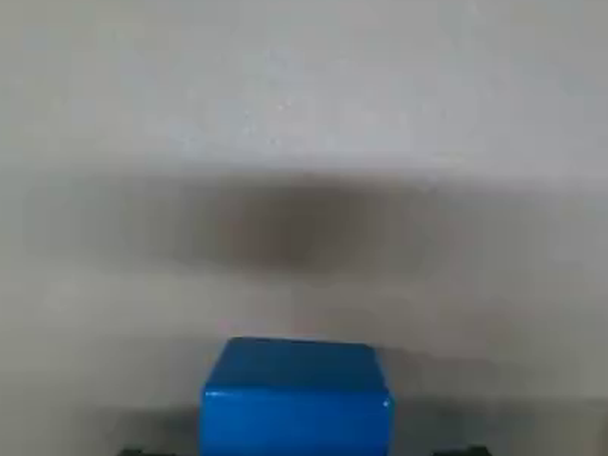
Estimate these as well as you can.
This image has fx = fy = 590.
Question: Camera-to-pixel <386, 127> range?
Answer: Approximately 184 mm

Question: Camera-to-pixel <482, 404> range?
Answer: Approximately 191 mm

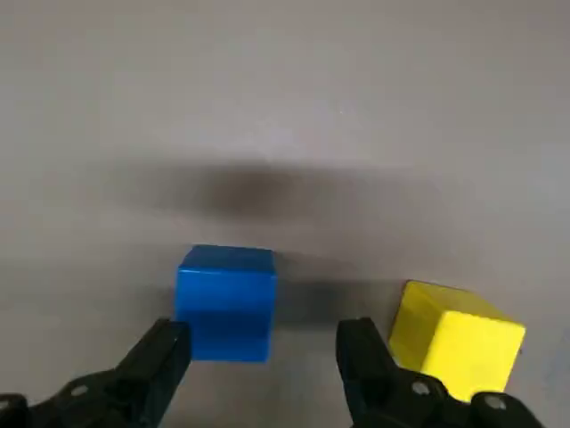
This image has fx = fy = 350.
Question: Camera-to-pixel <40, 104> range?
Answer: Approximately 193 mm

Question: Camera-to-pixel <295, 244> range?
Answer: Approximately 216 mm

